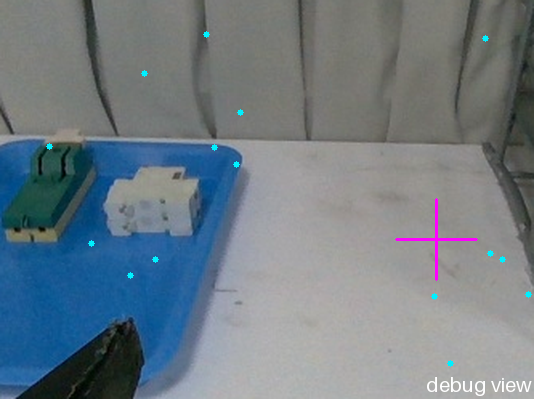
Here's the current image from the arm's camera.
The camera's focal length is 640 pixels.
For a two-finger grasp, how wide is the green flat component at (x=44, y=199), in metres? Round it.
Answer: 0.05
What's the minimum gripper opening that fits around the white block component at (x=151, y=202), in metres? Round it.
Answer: 0.08
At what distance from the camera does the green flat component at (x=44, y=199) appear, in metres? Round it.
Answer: 0.58
